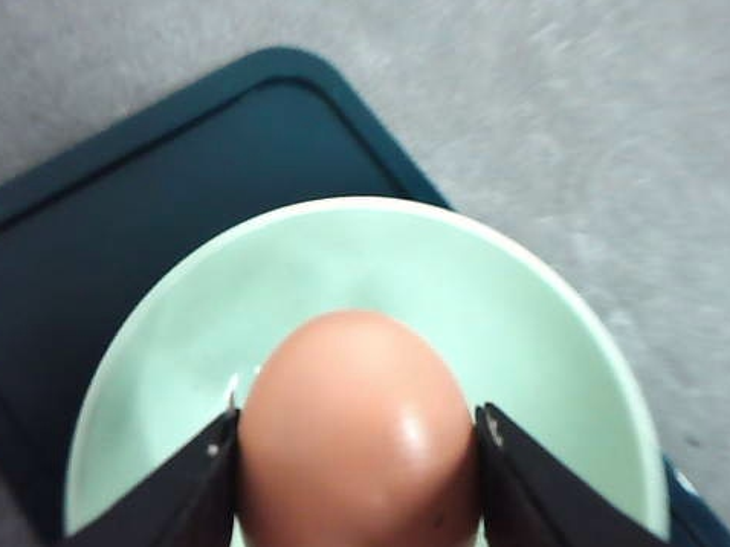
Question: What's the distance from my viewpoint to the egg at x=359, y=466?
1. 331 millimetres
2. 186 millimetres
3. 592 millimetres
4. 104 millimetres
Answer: 4.

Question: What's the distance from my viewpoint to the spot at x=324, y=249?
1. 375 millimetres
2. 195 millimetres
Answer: 2.

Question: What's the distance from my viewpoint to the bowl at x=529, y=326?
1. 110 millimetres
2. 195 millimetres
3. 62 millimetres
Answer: 2.

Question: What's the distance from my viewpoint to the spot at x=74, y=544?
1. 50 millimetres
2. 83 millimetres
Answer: 2.

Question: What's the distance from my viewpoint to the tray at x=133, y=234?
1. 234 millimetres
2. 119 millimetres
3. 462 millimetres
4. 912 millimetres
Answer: 1.

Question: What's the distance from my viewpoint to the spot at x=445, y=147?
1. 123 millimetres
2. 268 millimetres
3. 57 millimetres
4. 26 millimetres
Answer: 2.

